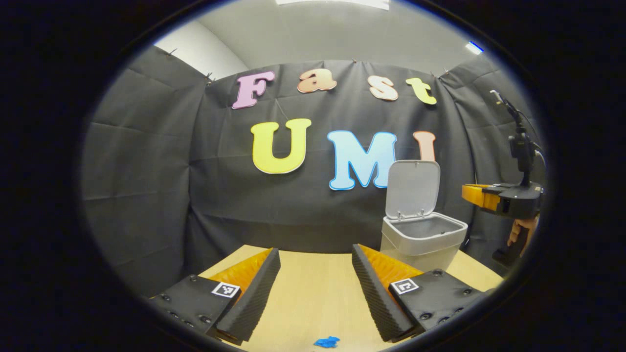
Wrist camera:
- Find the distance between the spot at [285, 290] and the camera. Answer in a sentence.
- The spot at [285, 290] sits 18.0 in from the camera.
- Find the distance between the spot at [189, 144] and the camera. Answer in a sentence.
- The spot at [189, 144] sits 35.0 in from the camera.
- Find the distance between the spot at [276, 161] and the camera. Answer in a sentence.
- The spot at [276, 161] sits 32.2 in from the camera.
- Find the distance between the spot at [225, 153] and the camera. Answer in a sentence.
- The spot at [225, 153] sits 33.9 in from the camera.
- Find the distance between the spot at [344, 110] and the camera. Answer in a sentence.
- The spot at [344, 110] sits 30.8 in from the camera.
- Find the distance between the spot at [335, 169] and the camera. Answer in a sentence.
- The spot at [335, 169] sits 30.7 in from the camera.
